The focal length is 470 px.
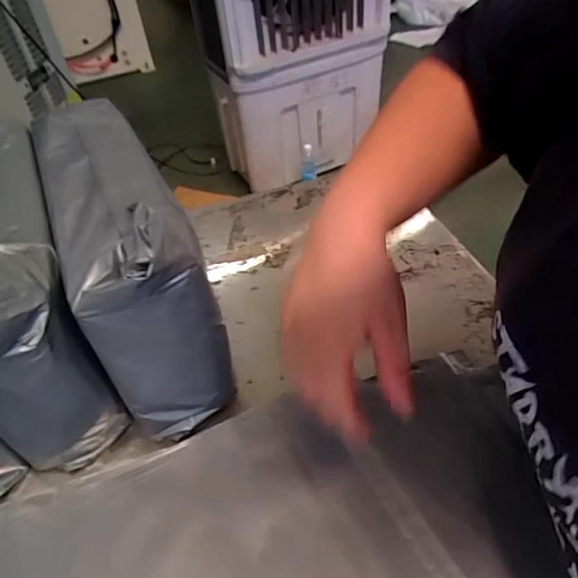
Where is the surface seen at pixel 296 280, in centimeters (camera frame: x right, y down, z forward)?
(0.5, -0.5, 30.0)

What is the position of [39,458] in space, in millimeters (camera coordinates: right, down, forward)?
(-203, 138, 386)

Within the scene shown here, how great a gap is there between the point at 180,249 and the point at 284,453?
0.587 ft

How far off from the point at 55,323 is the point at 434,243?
0.427 meters

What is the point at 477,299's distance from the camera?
49.7cm

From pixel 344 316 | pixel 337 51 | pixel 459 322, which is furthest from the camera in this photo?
pixel 337 51

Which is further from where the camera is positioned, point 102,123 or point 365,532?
point 102,123

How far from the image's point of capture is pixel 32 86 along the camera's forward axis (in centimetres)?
144.3

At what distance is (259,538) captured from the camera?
1.088ft

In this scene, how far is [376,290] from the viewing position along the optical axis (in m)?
0.294

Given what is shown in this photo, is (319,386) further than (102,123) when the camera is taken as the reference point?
No

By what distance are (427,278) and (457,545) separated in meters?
0.276

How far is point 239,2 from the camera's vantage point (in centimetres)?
167.7

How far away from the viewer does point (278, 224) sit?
2.071 feet

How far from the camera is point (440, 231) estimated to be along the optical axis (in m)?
0.584

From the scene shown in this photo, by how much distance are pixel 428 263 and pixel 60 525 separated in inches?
16.96

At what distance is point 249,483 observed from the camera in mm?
357

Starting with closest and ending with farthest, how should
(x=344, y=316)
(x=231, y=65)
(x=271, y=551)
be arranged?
(x=344, y=316) → (x=271, y=551) → (x=231, y=65)

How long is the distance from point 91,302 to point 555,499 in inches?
10.62

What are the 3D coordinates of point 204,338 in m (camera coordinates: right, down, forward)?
(-0.063, 0.037, 0.353)

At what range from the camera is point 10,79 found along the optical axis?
1291 mm

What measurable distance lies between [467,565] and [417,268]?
1.009 ft

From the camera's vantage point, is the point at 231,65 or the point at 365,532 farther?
the point at 231,65
